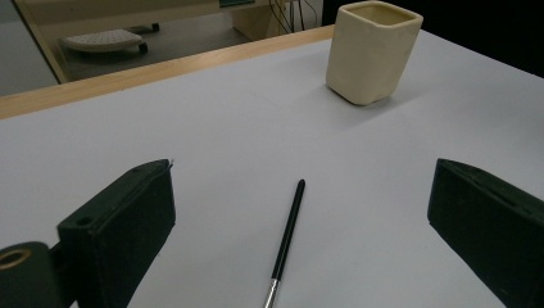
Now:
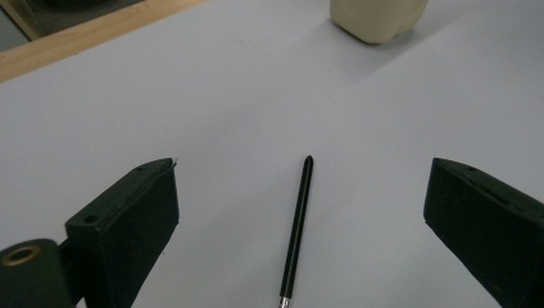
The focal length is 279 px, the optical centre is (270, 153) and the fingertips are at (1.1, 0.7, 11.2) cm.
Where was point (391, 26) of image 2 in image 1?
[372, 91]
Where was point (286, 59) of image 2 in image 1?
[289, 110]
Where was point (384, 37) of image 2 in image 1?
[367, 100]
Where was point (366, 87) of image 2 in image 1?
[351, 135]
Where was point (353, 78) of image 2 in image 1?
[341, 128]
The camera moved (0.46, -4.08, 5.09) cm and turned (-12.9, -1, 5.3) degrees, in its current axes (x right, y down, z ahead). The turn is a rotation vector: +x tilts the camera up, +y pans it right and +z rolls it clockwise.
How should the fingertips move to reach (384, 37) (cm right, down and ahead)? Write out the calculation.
Match in image 1: (367, 100)
Lens distortion: small
Corrected for the turn = (367, 100) rotated by (12.9, 1, -5.3) degrees = (371, 20)
Disparity in y = 20 - 37 = -17 px
Pixels from centre = 20 - 153 = -133 px
Depth = (focal length * move down - pixels from centre * move ahead) / disparity = (279 * (-4.08) - (-133) * 5.09) / (-17) = (-1138.32 - (-676.97)) / (-17) = -461.35 / (-17) = 27.1 cm
Right of the camera = (x - centre x) * depth / focal length = (384 - 270) * 27.1 / 279 = 11.1 cm
Down from the camera = (y - centre y) * depth / focal length = (37 - 153) * 27.1 / 279 = -11.3 cm
Offset = (right, down, depth) - fingertips = (11.1, -11.3, 27.1) - (1.1, 0.7, 11.2) = (10.0, -12.0, 15.9) cm
Would closing now pinch that exact spot? no
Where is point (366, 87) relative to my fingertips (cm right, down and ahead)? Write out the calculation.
Match in image 1: (351, 135)
Lens distortion: small
Corrected for the turn = (351, 135) rotated by (12.9, 1, -5.3) degrees = (355, 61)
Disparity in y = 61 - 87 = -26 px
Pixels from centre = 61 - 153 = -92 px
Depth = (focal length * move down - pixels from centre * move ahead) / disparity = (279 * (-4.08) - (-92) * 5.09) / (-26) = (-1138.32 - (-468.28)) / (-26) = -670.04 / (-26) = 25.8 cm
Right of the camera = (x - centre x) * depth / focal length = (366 - 270) * 25.8 / 279 = 8.9 cm
Down from the camera = (y - centre y) * depth / focal length = (87 - 153) * 25.8 / 279 = -6.1 cm
Offset = (right, down, depth) - fingertips = (8.9, -6.1, 25.8) - (1.1, 0.7, 11.2) = (7.8, -6.8, 14.6) cm
Would closing now pinch that exact spot? no
